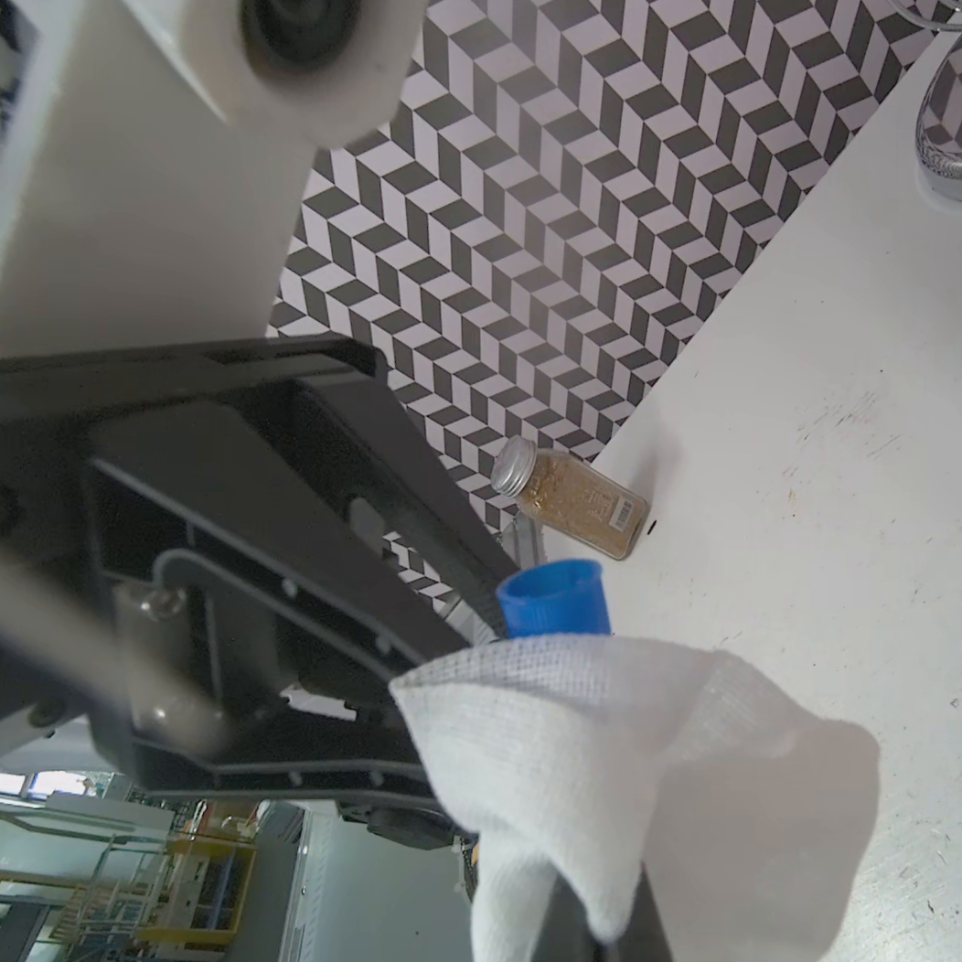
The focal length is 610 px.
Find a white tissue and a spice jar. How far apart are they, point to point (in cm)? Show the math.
White tissue: at (527, 713), depth ≈ 8.2 cm
Spice jar: at (562, 493), depth ≈ 43.6 cm
Difference across the image ≈ 5.1 cm
Depth difference = 43.6 − 8.2 = 35.4 cm
Total distance = √(difference across the image² + depth difference²) = √(5.1² + 35.4²) = 35.8 cm
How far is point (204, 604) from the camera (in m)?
0.103
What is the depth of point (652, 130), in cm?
45.4
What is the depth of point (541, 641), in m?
0.089
